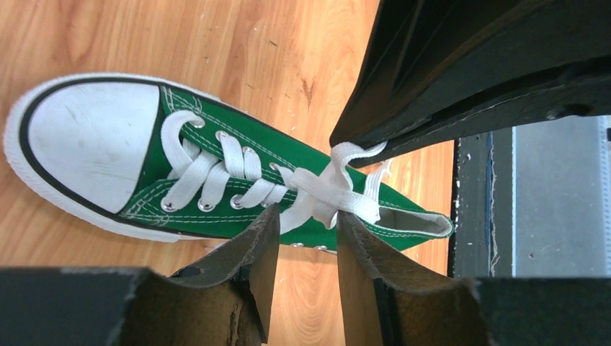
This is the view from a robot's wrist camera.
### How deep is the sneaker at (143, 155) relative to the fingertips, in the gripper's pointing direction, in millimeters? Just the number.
24

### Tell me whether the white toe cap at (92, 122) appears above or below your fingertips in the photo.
above

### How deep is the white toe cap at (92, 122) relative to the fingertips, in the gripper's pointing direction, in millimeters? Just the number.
30

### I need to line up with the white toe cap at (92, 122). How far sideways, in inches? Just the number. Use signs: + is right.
-4.0

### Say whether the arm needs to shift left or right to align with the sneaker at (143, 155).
left

